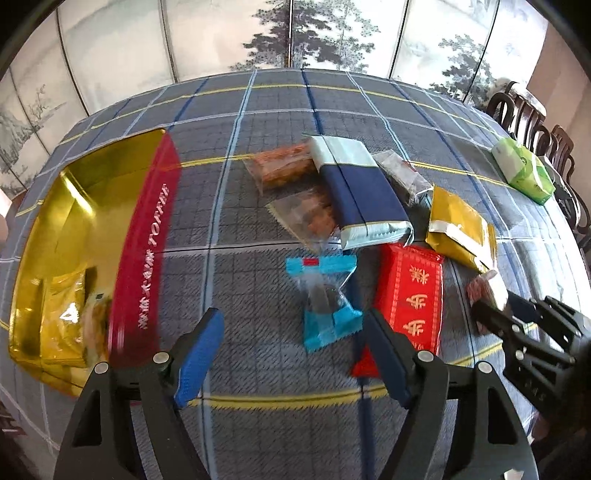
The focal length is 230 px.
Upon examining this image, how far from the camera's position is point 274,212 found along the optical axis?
16.5cm

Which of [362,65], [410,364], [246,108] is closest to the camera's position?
[410,364]

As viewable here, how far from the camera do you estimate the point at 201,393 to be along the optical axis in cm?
11.5

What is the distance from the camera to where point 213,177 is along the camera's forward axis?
0.659ft

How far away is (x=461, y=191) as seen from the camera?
8.41 inches

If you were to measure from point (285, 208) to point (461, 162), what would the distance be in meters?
0.278

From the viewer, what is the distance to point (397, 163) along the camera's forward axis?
0.605 ft

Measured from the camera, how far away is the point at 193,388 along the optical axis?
6.9 cm

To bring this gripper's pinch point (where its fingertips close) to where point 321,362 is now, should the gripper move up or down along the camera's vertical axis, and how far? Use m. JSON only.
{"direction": "down", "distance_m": 0.034}

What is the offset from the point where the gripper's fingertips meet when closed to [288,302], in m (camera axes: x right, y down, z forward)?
(-0.004, -0.001, 0.017)

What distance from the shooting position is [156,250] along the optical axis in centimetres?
14.7

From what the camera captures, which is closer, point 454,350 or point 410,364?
point 410,364

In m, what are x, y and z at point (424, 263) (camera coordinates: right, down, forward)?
(0.098, 0.009, 0.153)

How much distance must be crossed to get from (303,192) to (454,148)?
284 mm

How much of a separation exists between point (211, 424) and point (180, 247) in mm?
132

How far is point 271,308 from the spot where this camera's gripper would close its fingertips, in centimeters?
2.1

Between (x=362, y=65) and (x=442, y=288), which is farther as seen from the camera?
(x=362, y=65)

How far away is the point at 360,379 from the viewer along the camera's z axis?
0.402 feet

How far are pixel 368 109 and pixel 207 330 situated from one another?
35.5 centimetres

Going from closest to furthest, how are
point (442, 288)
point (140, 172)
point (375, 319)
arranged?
point (375, 319), point (442, 288), point (140, 172)

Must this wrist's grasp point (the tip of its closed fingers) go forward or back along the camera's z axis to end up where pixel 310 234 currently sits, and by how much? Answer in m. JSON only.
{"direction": "forward", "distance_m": 0.024}

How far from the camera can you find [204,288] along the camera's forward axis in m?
0.149

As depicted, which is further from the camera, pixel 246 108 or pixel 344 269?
pixel 246 108

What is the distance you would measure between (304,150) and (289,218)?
0.256 ft

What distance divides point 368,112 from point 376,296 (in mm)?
283

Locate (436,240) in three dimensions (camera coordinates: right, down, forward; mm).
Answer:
(119, -9, 164)

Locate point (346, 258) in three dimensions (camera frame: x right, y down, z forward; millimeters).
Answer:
(32, 4, 140)
